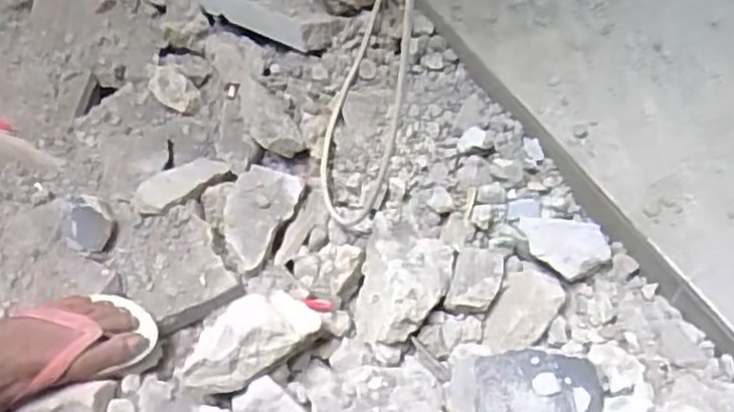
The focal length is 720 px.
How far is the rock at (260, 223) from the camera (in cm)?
89.2
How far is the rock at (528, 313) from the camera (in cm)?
78.6
